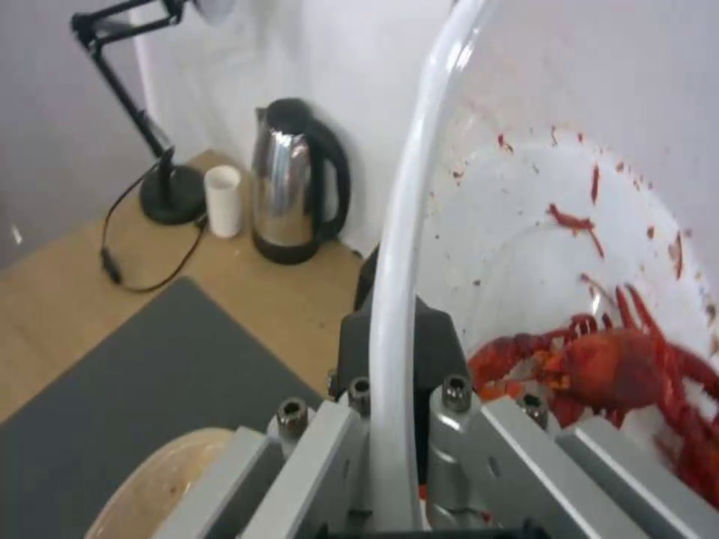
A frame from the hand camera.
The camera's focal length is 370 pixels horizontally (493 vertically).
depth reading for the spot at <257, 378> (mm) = 610
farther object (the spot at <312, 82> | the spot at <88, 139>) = spot at <88, 139>
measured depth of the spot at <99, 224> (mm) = 749
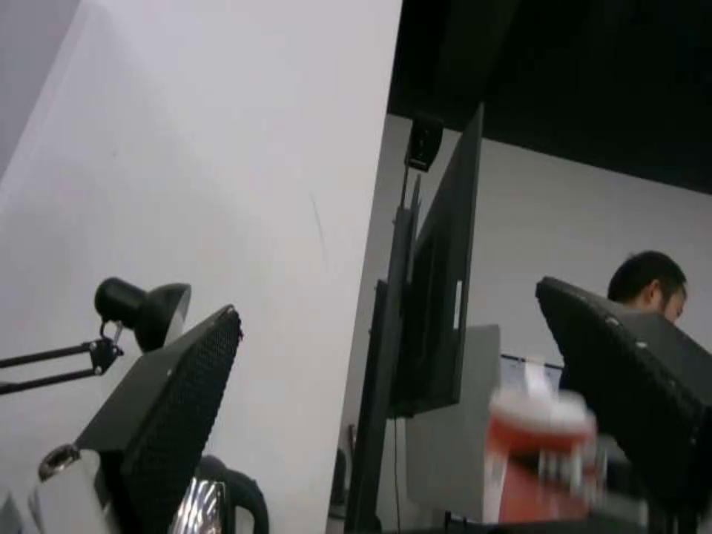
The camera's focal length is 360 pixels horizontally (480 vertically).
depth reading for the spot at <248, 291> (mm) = 738
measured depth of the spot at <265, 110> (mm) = 783
